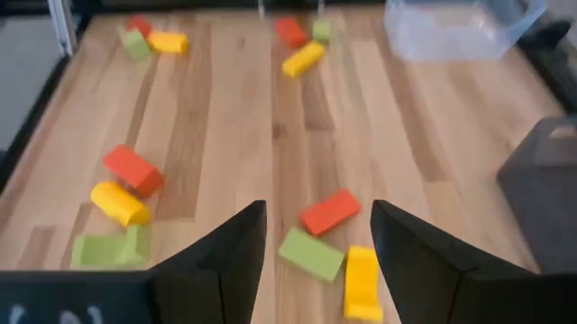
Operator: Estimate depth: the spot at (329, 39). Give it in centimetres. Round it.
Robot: about 48 centimetres
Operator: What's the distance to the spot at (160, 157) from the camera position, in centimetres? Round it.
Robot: about 37 centimetres
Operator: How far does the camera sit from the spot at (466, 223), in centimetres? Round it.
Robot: about 32 centimetres
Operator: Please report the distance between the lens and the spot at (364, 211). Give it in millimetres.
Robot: about 328 millimetres
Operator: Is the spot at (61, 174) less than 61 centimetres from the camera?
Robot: yes
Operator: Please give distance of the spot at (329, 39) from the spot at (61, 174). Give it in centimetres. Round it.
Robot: about 43 centimetres
